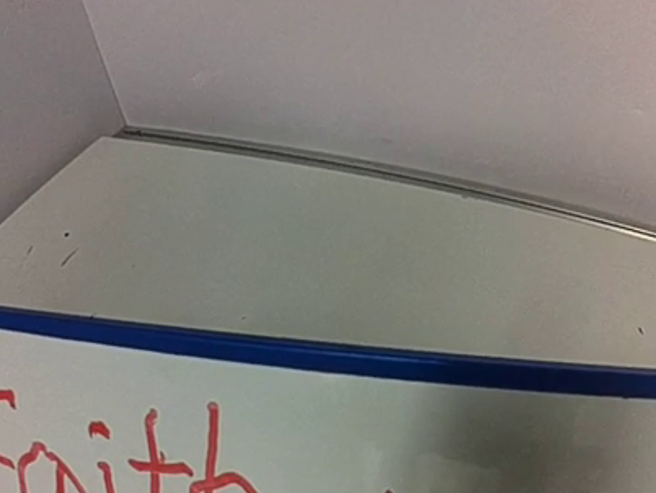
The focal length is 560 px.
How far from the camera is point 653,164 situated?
403 mm

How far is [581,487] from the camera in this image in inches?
4.27

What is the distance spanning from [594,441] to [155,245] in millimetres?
448

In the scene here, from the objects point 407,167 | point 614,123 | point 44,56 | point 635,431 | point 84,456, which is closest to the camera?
point 635,431

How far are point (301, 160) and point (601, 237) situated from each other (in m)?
0.30

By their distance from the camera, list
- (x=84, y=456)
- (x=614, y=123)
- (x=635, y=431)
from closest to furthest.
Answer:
(x=635, y=431) < (x=84, y=456) < (x=614, y=123)

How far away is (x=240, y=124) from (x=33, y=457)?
1.735 ft

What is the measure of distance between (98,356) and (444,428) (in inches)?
3.35

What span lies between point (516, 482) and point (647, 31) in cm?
36.5

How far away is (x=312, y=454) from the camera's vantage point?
12.2 cm

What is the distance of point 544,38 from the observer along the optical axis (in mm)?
393

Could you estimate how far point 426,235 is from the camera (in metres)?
0.45

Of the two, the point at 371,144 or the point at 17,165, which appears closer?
the point at 371,144

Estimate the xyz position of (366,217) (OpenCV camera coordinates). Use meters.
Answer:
(0.032, -0.024, 0.477)

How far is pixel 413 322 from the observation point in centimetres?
38.2

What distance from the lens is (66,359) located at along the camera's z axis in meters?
0.13

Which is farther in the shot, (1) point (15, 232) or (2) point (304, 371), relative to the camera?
(1) point (15, 232)

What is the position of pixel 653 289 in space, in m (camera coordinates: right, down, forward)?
(0.242, 0.028, 0.369)

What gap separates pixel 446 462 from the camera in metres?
0.12

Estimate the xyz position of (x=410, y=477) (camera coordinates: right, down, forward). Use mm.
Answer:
(18, 51, 117)

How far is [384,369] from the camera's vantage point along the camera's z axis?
0.11 metres

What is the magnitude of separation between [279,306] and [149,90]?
1.334ft

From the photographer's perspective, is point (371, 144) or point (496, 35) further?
point (371, 144)
